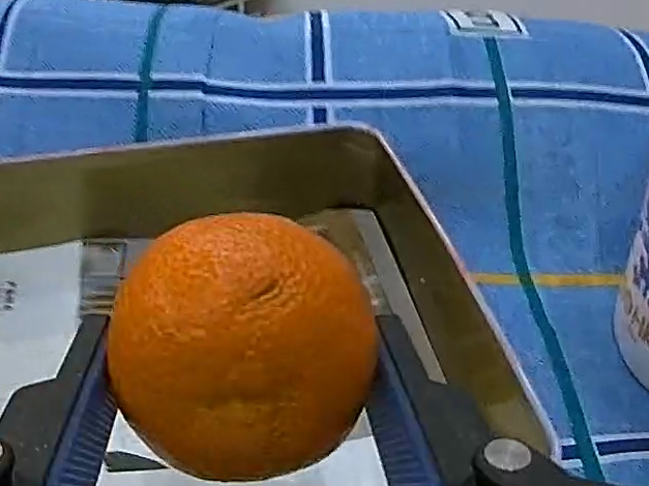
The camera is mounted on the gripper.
Prompt: For a two-finger grasp, how wide is the orange at (243, 343) (cm)? No need to be exact.
Response: A grasp on the orange at (243, 343) requires a jaw opening of about 4 centimetres.

Prompt: How far is the orange at (243, 343) from me, looking through this camera (cm)? No need to be exact.
Response: The camera is separated from the orange at (243, 343) by 9 centimetres.

